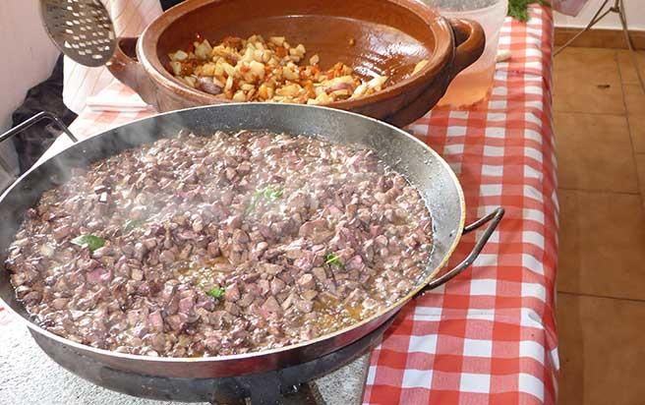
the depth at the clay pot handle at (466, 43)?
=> 4.5 feet
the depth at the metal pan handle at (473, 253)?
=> 3.4 feet
